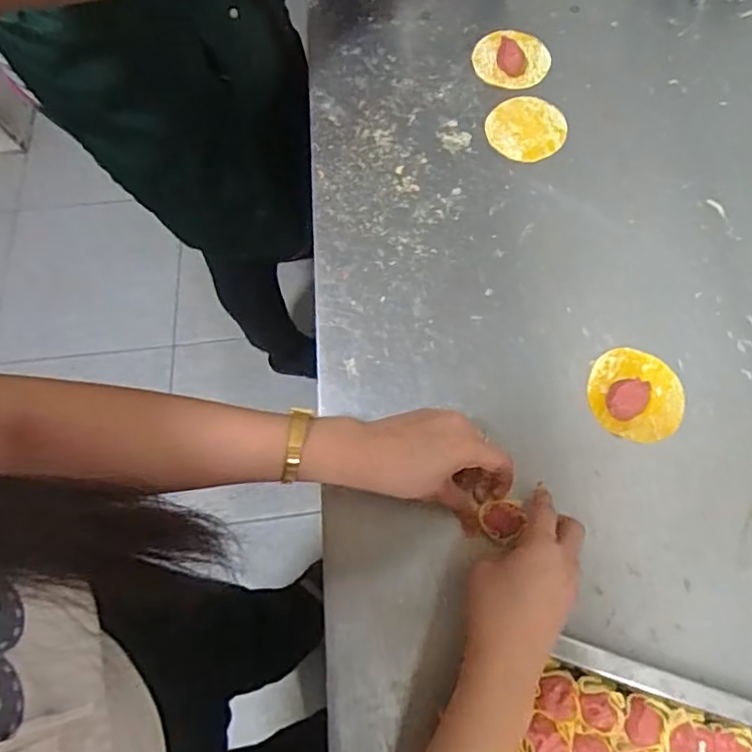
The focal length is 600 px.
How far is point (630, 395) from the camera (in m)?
0.517
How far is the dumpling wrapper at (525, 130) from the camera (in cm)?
64.7
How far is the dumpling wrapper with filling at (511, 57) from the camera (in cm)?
67.1
